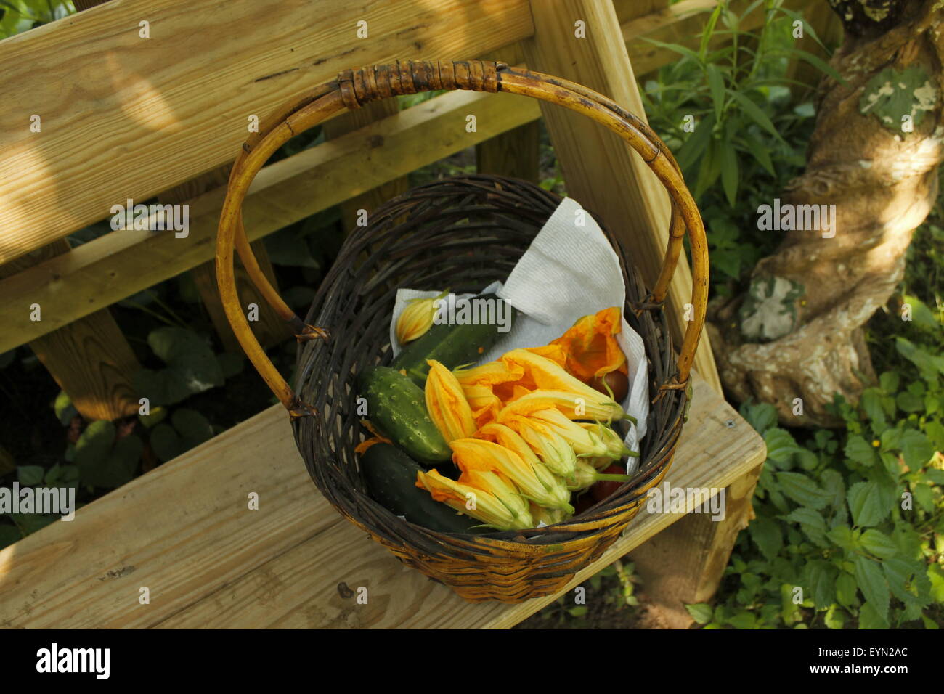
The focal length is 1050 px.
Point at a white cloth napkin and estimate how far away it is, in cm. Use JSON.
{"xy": [563, 299], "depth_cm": 97.0}
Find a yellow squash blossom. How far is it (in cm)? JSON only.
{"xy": [566, 405], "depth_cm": 85.4}
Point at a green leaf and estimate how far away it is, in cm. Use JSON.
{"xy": [179, 367], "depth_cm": 116.3}
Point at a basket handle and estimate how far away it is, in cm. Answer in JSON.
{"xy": [416, 83], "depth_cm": 72.1}
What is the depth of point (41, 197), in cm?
82.7
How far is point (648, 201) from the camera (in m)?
0.94
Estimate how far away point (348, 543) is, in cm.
90.6
